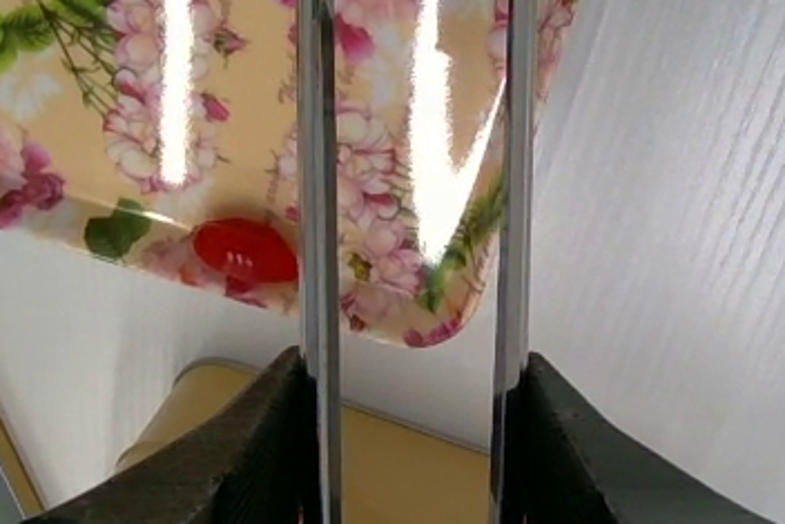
Suppose a robot must pull the red sweet, not push it, so it ends up further off-centre in the image. Which side of the red sweet should the gripper hold, left or right? left
If x were measured rightward from the left edge, which of the red sweet and the image centre would have the higher x, the object or the centre? the centre
